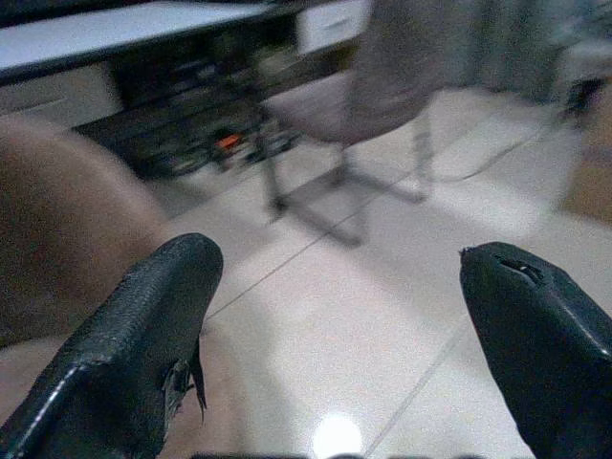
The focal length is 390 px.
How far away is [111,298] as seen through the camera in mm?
70

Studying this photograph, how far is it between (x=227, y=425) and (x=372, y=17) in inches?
34.97

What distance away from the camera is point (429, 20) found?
0.974 meters

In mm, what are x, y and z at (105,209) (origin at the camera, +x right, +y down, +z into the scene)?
(-275, -24, 529)

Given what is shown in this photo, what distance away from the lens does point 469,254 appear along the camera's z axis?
0.100m

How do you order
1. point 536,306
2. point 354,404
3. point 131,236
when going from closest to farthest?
point 536,306, point 131,236, point 354,404

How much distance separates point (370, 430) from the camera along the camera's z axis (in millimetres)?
840

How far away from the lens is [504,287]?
80 millimetres

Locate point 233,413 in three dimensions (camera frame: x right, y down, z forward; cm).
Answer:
(-10.4, 26.2, 54.5)

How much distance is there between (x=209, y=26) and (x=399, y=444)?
41.42 inches

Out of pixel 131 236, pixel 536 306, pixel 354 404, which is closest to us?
pixel 536 306

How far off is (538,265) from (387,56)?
1012 millimetres

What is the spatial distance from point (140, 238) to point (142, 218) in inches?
1.20

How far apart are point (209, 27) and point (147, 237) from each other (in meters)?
0.651

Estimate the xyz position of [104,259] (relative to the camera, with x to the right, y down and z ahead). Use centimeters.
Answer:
(-27.2, 4.3, 52.1)

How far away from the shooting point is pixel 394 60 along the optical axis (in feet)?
3.255

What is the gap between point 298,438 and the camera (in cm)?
84.0

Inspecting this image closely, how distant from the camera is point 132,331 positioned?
0.206 feet

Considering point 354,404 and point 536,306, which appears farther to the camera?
point 354,404

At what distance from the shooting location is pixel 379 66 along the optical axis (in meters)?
0.987

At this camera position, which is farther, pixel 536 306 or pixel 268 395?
pixel 268 395

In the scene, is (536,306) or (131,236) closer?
(536,306)
